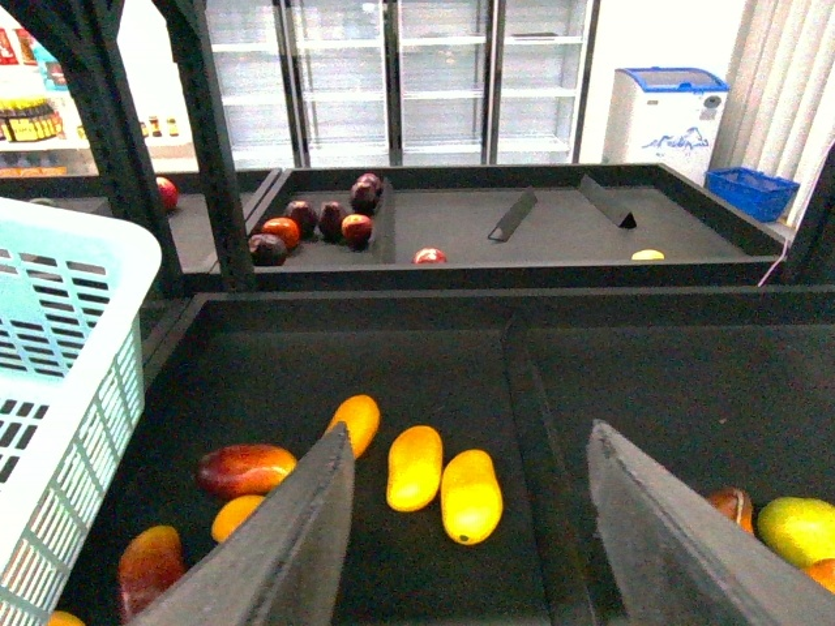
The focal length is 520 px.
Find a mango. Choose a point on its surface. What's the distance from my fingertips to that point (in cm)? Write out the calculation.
Where the fingertips would meet: pixel (459, 436), depth ≈ 10.0 cm
Mango: pixel (415, 453), depth ≈ 60.8 cm
Forward = object depth − fingertip depth = 60.8 − 10.0 = 50.8 cm
Right of the fingertips ≈ -1.2 cm
Down from the fingertips ≈ 13.4 cm
Distance = √(forward² + right² + down²) = √(50.8² + (-1.2)² + 13.4²) = 52.6 cm
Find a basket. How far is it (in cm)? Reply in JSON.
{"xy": [76, 270], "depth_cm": 35.7}
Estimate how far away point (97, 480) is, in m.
0.360
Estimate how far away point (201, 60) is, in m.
0.722
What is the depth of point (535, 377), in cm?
71.9
